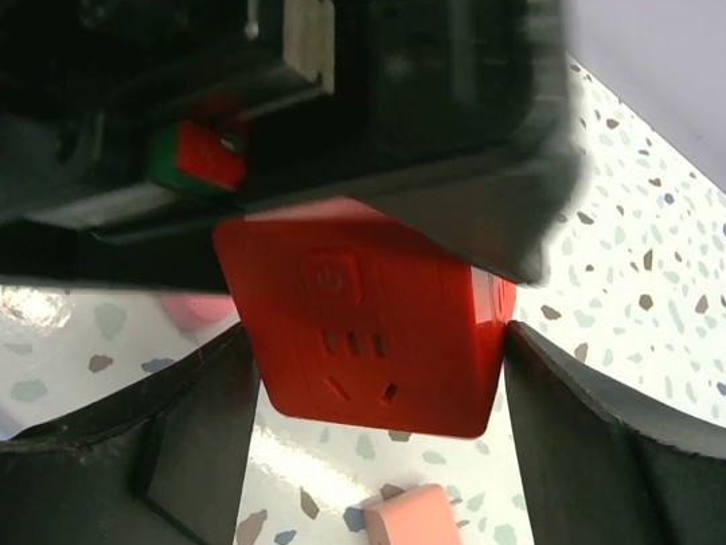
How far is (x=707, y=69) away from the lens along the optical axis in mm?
512

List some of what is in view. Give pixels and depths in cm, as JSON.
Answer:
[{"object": "plug", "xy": [410, 532], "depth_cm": 27.8}]

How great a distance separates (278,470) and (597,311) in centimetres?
28.7

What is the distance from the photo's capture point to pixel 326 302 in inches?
4.58

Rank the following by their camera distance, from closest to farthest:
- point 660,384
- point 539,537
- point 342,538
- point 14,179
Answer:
point 14,179 → point 539,537 → point 342,538 → point 660,384

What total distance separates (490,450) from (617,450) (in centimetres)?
29.1

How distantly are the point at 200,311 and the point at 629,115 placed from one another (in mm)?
491

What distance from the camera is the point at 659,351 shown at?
44.2 centimetres

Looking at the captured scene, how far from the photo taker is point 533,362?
0.115m

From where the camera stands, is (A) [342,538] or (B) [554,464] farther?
(A) [342,538]

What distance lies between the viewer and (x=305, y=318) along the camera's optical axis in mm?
121

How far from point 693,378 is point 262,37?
517 millimetres

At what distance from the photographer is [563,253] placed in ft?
1.421

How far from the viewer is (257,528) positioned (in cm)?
27.5

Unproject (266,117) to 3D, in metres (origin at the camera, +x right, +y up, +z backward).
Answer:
(-0.010, 0.016, -0.053)

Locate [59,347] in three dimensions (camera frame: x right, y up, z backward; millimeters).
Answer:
(-150, -37, -266)

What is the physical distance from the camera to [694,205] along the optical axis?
537mm

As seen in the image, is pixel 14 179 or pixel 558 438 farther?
pixel 558 438
